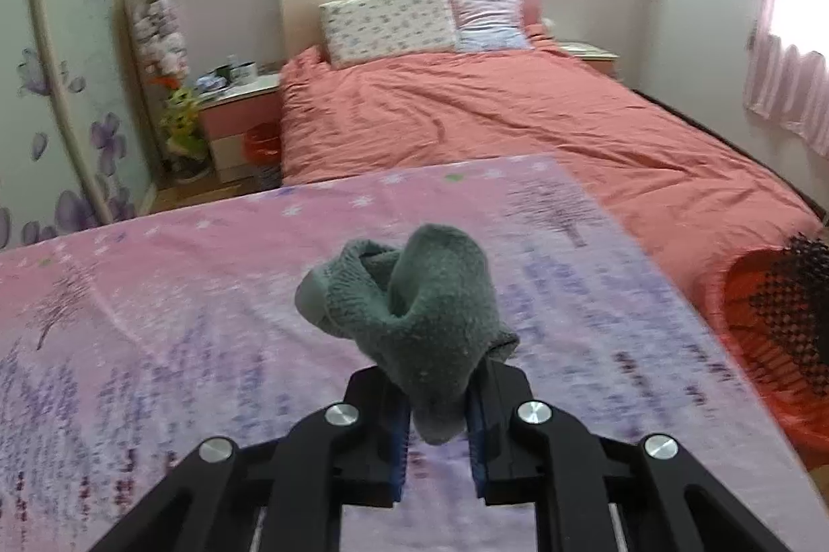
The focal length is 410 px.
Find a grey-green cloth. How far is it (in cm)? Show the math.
Location: (416, 309)
Opposite edges: (374, 361), (484, 254)
Span in pixels = √((484 - 374)² + (361 - 254)²) = 153 px
Actual span ≈ 3.4 cm
Depth = focal length × actual span / span in pixels = 410 × 3.4 / 153 = 9.1 cm
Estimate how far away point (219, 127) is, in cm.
181.6
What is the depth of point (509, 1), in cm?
213.5
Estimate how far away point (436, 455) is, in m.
0.23
